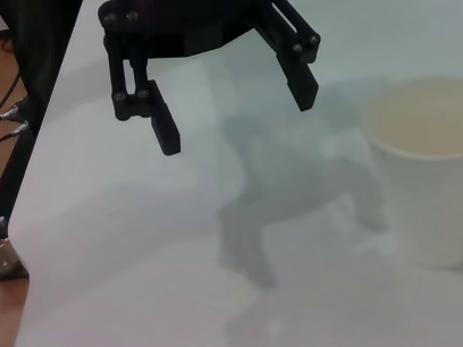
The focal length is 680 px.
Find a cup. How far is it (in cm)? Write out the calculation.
Location: (437, 132)
Opposite edges: (438, 77), (438, 268)
Apparent size = 268 − 77 = 191 px
Actual size ≈ 10.3 cm
Depth = focal length × actual size ÷ apparent size = 680 × 10.3 ÷ 191 = 36.7 cm
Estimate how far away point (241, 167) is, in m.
0.47
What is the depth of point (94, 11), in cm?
70.9
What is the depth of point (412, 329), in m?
0.34
